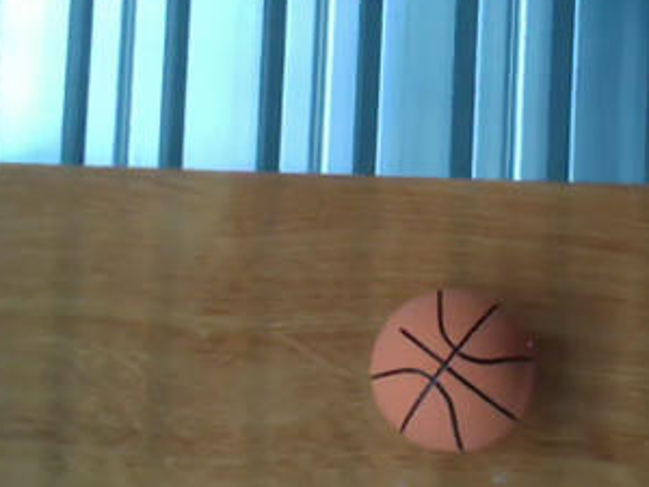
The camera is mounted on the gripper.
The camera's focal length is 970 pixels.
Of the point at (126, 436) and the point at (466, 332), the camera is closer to the point at (466, 332).
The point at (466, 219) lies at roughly 38.6 centimetres from the camera.
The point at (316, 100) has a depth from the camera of 40.1 centimetres.
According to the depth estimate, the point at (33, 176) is 40.7 centimetres from the camera.
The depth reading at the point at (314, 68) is 40.2 centimetres.
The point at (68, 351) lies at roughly 39.7 centimetres from the camera.
